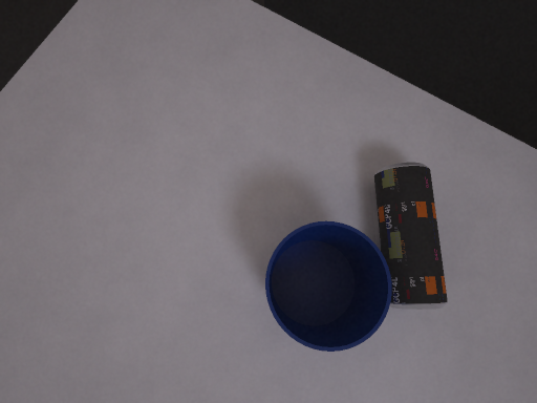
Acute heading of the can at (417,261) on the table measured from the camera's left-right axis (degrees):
89°
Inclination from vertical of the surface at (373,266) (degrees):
1°
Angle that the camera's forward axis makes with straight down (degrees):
12°
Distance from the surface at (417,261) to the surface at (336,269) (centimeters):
8.1 centimeters
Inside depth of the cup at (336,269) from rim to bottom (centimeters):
9.0 centimeters
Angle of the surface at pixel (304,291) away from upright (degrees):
90°
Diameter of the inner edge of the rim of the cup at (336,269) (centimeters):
9.0 centimeters
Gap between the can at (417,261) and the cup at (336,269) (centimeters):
1.9 centimeters
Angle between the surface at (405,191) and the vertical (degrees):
71°
